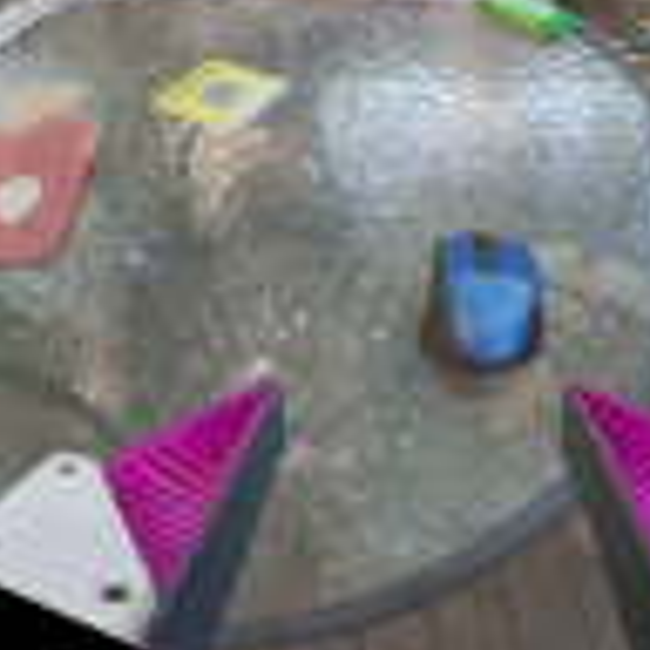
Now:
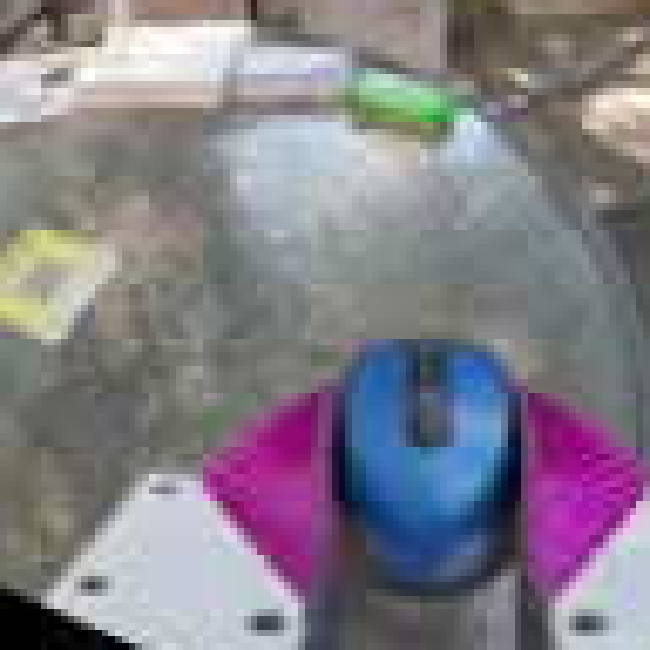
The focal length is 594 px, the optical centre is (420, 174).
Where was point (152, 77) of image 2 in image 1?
out of view
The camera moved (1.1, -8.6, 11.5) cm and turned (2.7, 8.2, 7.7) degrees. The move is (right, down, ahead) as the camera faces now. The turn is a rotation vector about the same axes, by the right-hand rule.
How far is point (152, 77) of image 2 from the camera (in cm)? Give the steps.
Match in image 1: out of view, so can't triangulate
Depth by eye ≈ 48.2 cm
